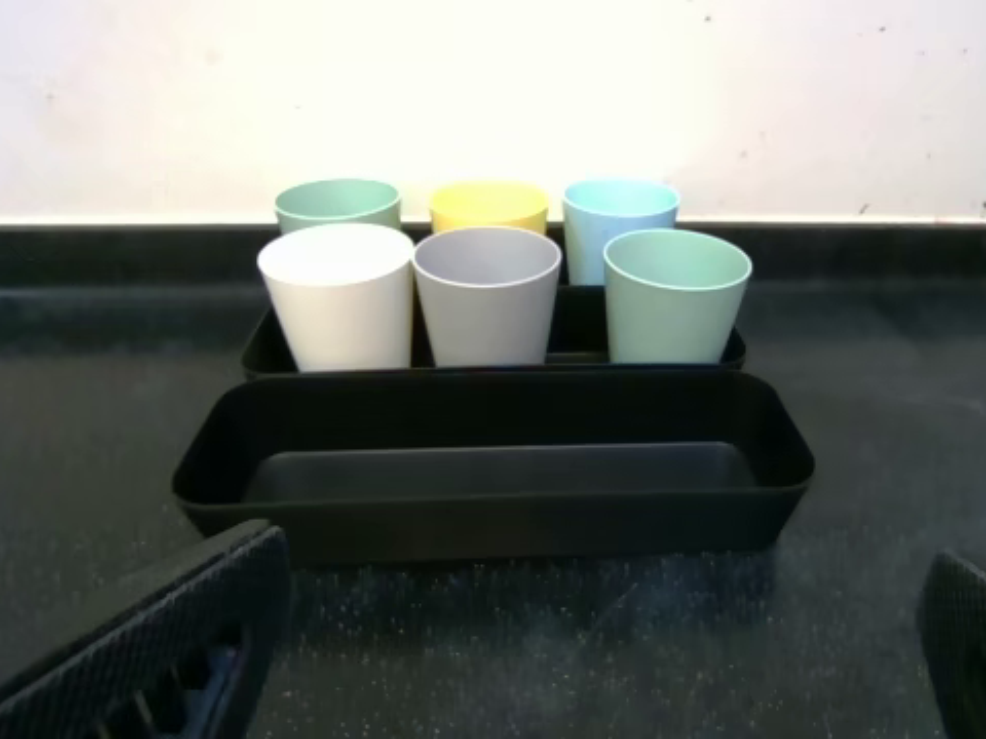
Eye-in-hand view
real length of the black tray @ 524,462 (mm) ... 258
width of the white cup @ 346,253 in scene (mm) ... 66
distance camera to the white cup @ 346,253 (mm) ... 360
